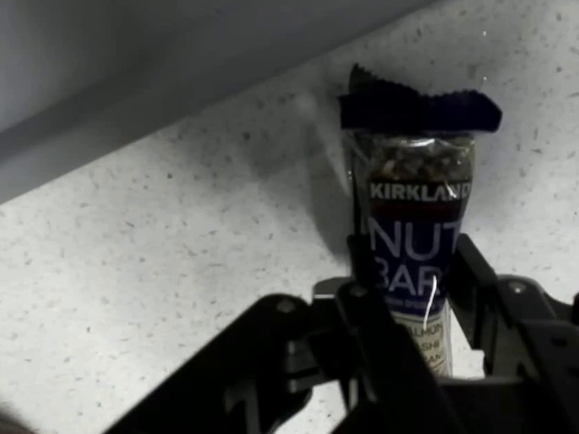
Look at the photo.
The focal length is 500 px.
1. I want to know how far the point at [256, 208] is from the camera.
17.7 cm
2. I want to know how far the white speckled counter at [203, 234] is from the camera.
18.6 cm
3. I want to know how far the point at [299, 56] is from the camera.
13.5 cm
4. I want to know how far the point at [503, 240] is from the camera.
16.7 cm
5. I want to know how far the point at [175, 308] is from the camera.
20.3 cm
